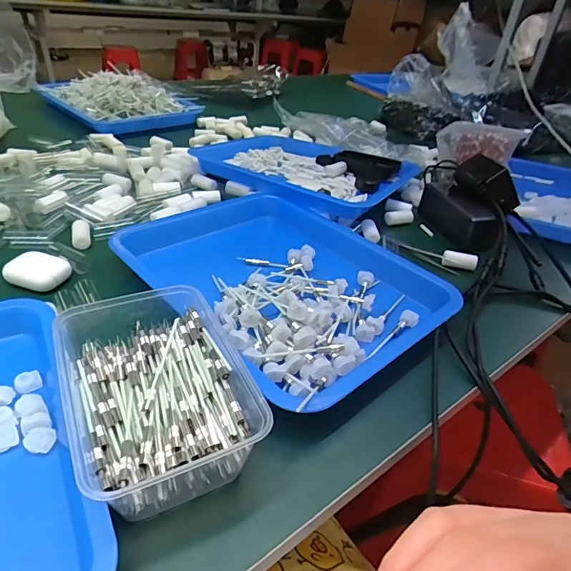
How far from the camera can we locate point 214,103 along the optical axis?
120.1cm

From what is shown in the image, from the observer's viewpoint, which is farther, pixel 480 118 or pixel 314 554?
pixel 480 118

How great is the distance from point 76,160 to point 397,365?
612mm

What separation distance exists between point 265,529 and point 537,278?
451mm

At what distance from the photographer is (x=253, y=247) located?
58.7 centimetres

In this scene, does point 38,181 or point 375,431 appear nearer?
point 375,431

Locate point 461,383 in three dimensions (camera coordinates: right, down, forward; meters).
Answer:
(0.168, 0.094, 0.412)

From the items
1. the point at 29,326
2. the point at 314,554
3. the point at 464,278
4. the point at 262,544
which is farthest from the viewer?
the point at 464,278

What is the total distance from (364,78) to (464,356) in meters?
1.211

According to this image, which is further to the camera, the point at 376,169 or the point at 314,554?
the point at 376,169

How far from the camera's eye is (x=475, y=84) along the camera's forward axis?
4.552 ft

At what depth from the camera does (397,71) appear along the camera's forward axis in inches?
47.02

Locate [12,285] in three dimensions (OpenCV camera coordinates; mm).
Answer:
(-280, 0, 443)

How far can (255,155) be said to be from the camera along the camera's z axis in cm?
79.2

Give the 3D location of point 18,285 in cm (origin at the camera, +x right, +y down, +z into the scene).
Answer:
(-27.2, 0.0, 43.8)

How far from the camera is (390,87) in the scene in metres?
1.257

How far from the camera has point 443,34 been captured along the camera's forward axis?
138.3 centimetres

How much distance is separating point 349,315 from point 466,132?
458 mm

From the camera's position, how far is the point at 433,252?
57.7 centimetres

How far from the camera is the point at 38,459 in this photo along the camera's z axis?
0.294 metres

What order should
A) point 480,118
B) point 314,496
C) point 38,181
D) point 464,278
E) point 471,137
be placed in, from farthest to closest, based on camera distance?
point 480,118 → point 471,137 → point 38,181 → point 464,278 → point 314,496

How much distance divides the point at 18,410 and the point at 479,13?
1.770 m

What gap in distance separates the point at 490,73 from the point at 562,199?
2.985 ft
